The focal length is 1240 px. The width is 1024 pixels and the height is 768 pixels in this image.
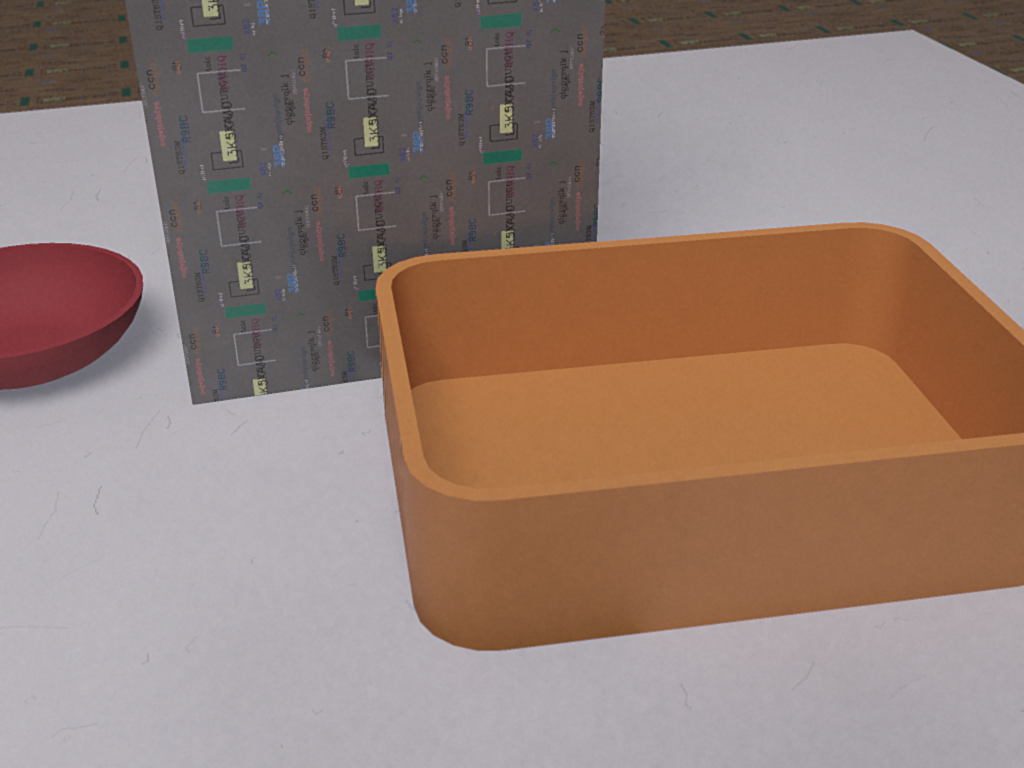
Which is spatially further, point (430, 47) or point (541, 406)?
point (541, 406)

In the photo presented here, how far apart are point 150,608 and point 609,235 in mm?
329

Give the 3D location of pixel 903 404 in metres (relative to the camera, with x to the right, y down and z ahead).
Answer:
(0.156, 0.008, 0.493)

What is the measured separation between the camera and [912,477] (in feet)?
1.218

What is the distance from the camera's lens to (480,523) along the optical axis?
13.93 inches

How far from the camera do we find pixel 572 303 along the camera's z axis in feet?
1.649

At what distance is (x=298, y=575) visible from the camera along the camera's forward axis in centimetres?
41.0

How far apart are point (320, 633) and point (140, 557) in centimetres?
7.6

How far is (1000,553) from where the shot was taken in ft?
1.293

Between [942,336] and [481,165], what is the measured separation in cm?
19.0

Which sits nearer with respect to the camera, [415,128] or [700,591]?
[700,591]

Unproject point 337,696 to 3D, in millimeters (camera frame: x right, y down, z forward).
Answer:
(-51, 92, 364)

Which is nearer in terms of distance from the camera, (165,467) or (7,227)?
(165,467)

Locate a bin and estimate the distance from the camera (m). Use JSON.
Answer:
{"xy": [694, 395], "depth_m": 0.499}

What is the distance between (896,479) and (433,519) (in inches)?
5.46

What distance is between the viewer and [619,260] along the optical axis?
49.6 cm

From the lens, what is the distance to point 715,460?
1.510 ft

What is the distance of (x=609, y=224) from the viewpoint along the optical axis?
2.133ft
